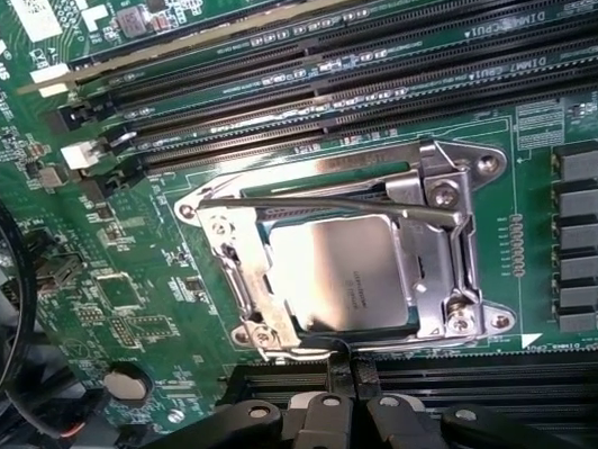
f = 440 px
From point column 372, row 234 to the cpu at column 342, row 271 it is 1.7 cm.
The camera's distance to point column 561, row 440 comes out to 8.5 cm.
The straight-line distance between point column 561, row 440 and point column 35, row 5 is 16.9 cm.
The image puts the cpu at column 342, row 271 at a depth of 13.9 cm.
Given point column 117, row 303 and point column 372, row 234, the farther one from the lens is point column 117, row 303.
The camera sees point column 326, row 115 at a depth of 12.2 cm.
